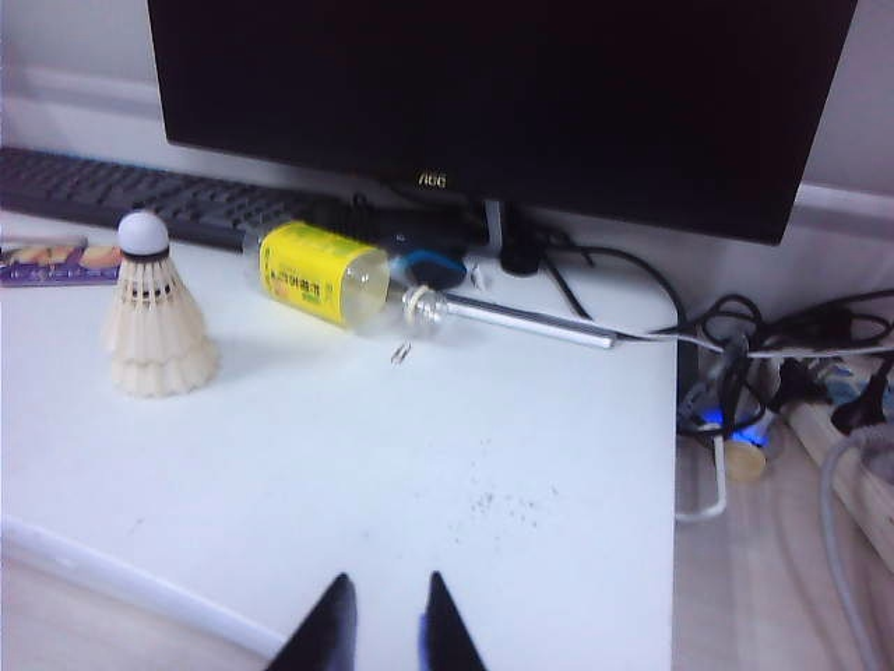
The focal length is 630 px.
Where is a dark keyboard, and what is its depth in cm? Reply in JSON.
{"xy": [206, 210], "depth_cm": 61.8}
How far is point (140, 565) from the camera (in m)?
0.29
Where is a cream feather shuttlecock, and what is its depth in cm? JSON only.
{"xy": [157, 341], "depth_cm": 39.0}
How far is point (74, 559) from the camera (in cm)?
30.1
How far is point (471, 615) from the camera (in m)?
0.28
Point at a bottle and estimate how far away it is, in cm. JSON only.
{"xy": [312, 269], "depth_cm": 47.6}
